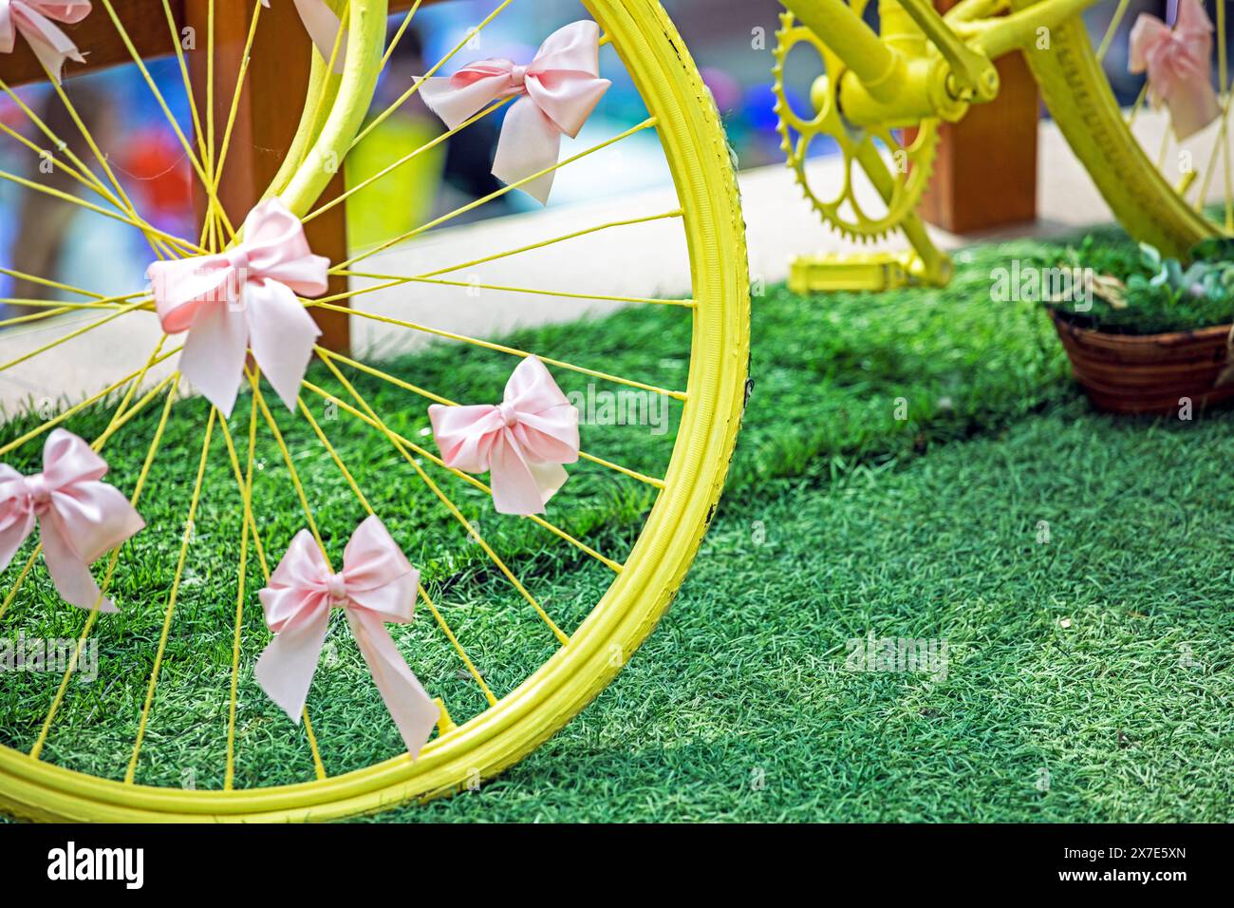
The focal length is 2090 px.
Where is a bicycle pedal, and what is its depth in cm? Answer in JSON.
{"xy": [850, 272], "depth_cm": 172.8}
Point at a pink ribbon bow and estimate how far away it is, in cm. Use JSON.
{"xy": [368, 617], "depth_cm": 112.0}
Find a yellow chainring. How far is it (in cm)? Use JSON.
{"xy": [847, 141], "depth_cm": 169.8}
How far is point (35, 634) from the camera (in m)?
1.317
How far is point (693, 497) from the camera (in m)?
1.196
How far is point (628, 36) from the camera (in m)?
1.177
